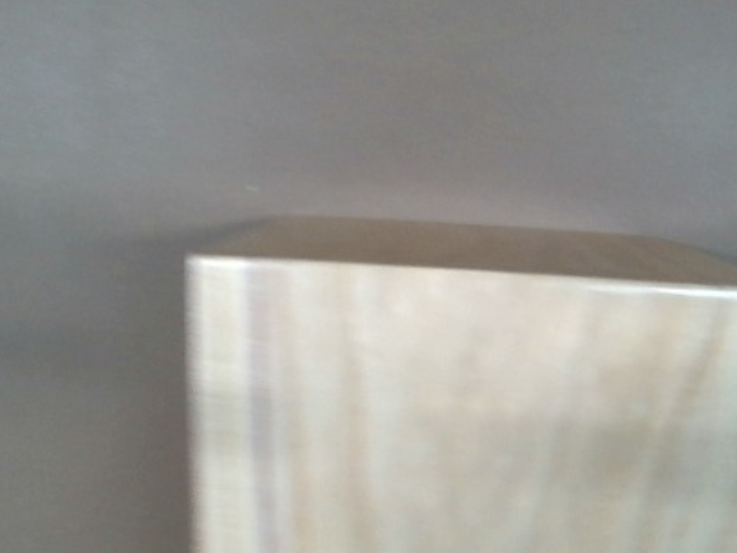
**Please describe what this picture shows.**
A pale, wood-patterned object with a darker top stands against a plain grey background.

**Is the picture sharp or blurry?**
Blurry.

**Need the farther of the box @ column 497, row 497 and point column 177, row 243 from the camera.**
Farther: point column 177, row 243

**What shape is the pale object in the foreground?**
It looks boxy, with flat faces and straight edges.

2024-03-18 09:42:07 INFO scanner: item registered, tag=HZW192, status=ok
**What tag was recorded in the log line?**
The recorded tag was HZW192.

